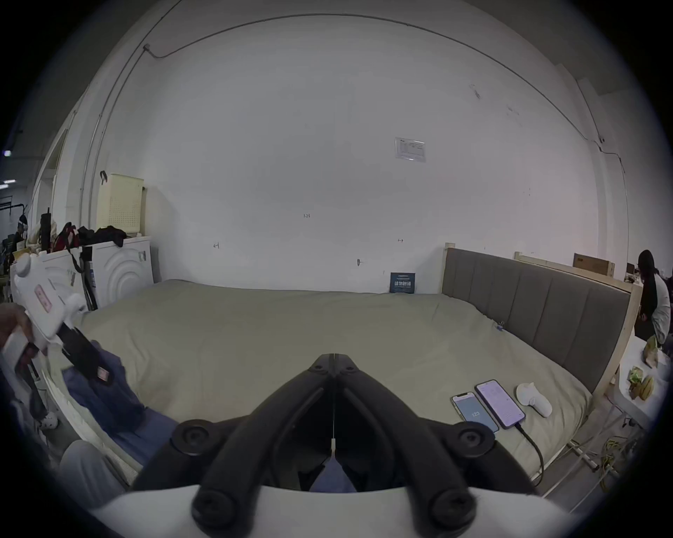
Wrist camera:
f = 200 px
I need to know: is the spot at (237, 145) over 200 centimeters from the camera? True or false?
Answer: False
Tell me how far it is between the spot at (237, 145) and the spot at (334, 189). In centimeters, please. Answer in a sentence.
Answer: Measured in 3D, the distance from the spot at (237, 145) to the spot at (334, 189) is 77.1 centimeters.
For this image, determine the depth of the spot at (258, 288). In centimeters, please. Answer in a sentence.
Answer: The estimated depth of the spot at (258, 288) from the camera is 126.0 centimeters.
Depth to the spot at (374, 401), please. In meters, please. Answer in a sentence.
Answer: The estimated depth of the spot at (374, 401) from the camera is 0.064 meters.
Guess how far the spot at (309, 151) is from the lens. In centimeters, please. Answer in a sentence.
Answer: The z-distance from the camera to the spot at (309, 151) is 112.4 centimeters.
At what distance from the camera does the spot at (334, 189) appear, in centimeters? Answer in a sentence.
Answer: In camera coordinates, the spot at (334, 189) has a depth of 117.4 centimeters.
